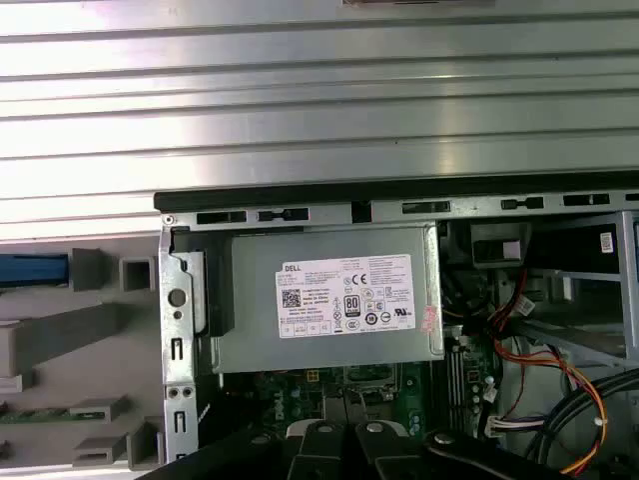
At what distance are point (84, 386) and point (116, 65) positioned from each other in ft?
1.011

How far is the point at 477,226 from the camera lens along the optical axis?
227mm

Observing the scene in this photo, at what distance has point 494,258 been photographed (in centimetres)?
23.0

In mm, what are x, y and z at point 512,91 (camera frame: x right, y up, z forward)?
(193, 153, 391)

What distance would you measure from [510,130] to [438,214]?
0.234m

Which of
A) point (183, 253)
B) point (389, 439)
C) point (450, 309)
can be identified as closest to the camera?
point (389, 439)

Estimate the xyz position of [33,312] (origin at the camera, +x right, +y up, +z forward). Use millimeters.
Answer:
(-268, -64, 365)

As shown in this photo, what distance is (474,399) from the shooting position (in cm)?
35.1

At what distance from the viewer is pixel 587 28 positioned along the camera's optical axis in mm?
395

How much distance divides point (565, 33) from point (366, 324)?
381mm

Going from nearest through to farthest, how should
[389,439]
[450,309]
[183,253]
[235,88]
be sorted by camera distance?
[389,439] → [183,253] → [450,309] → [235,88]

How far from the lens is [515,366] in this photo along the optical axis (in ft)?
1.168

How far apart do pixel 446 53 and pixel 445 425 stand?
35.7 cm

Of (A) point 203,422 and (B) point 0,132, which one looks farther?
(B) point 0,132

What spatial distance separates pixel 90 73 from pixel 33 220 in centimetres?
15.3

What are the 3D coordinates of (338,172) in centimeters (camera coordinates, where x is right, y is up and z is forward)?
(1.9, 7.0, 38.4)

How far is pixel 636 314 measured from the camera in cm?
21.9

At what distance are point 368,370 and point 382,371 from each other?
0.013 m

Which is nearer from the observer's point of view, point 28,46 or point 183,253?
point 183,253

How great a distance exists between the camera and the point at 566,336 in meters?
0.291

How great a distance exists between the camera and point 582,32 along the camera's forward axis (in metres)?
0.395

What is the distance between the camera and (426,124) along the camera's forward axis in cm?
38.8

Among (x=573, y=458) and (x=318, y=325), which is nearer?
(x=318, y=325)
